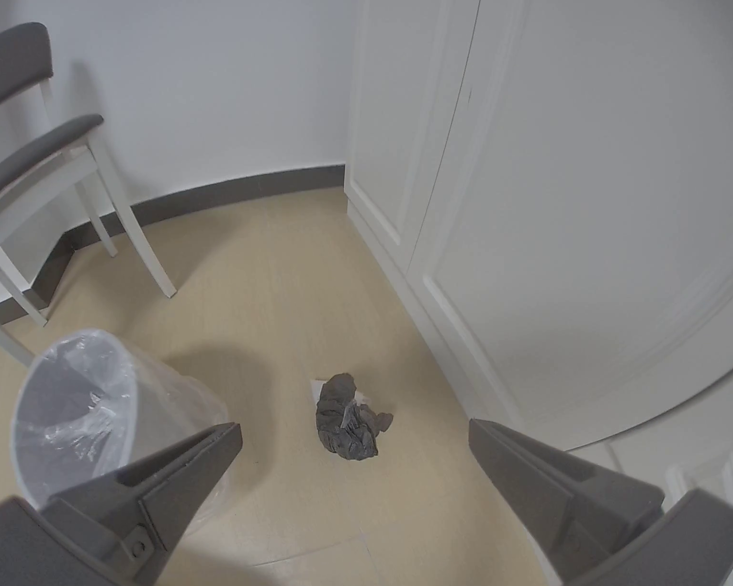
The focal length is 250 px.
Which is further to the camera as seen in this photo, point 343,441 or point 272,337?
point 272,337

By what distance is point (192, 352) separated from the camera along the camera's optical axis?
43.8cm

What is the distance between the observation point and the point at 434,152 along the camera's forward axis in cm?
34.7

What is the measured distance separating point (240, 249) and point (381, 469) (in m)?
0.646

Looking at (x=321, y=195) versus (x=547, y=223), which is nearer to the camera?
(x=547, y=223)

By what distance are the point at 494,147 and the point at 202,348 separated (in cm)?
60.5

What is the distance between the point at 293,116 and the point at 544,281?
2.712 ft

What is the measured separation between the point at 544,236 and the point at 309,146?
81.1 cm

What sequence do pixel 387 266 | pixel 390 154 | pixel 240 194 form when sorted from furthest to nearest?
pixel 240 194 → pixel 387 266 → pixel 390 154

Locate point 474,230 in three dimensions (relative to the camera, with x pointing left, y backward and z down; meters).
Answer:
(-0.146, -0.319, -0.085)

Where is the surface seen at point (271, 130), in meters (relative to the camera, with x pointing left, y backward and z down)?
(0.301, -0.686, -0.531)

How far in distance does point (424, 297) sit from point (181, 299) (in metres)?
0.570

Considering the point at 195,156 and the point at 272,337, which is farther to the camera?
the point at 195,156

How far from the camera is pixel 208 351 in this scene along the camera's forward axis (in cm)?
44.8

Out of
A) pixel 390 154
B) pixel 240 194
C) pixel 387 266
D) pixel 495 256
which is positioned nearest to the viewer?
pixel 495 256

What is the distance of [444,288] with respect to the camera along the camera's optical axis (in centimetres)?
41.0

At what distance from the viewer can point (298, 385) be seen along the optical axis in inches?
17.10

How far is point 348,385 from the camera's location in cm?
29.5

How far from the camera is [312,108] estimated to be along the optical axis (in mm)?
685

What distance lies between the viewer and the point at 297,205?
837 millimetres

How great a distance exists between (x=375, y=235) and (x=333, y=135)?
44.3 cm

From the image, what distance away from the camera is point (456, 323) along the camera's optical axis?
0.399 meters

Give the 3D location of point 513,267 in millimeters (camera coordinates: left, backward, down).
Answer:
(-175, -272, -31)
